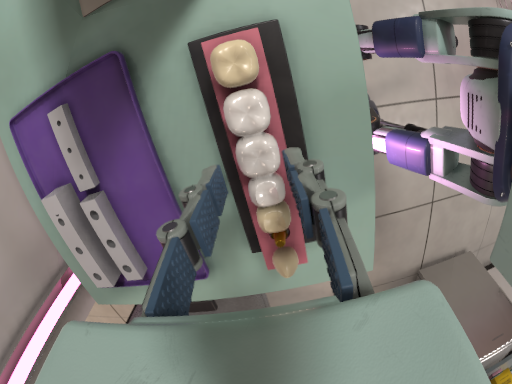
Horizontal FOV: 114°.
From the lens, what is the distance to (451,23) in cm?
31.7

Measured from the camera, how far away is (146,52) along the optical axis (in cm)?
24.2

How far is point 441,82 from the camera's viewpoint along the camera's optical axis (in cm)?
98.0

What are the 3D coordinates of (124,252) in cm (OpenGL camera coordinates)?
(-19.2, -8.8, -33.6)

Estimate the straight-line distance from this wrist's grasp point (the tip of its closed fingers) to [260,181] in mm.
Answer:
45

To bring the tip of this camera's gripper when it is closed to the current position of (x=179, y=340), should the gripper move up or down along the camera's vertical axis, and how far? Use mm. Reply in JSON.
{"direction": "down", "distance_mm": 34}

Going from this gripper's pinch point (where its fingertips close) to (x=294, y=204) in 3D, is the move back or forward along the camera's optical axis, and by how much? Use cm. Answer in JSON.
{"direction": "forward", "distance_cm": 8.1}

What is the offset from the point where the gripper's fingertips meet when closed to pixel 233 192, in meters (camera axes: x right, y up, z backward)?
(-0.025, -0.006, -0.135)

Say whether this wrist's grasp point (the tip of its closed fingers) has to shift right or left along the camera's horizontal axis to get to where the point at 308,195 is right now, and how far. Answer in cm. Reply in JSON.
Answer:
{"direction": "right", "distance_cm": 2.8}

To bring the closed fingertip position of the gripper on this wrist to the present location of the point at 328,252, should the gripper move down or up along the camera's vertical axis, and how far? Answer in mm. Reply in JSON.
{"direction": "down", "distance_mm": 26}

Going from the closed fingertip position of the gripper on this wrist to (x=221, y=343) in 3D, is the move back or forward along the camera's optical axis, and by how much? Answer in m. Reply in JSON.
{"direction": "back", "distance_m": 0.129}

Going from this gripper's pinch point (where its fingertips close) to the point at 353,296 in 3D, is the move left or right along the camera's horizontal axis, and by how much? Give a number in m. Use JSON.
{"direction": "right", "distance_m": 0.031}

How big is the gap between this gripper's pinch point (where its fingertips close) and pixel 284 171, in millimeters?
72

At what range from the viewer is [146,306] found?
7.6cm

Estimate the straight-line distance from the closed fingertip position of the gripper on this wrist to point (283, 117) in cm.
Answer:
12.3

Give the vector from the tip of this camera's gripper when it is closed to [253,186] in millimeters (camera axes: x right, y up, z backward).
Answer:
(-1, 0, -46)

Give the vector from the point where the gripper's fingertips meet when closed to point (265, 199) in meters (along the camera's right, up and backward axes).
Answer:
(0.010, -0.011, -0.052)

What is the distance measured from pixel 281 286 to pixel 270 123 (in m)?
0.284

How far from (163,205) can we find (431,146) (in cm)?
51.1

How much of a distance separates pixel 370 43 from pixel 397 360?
24.20 inches
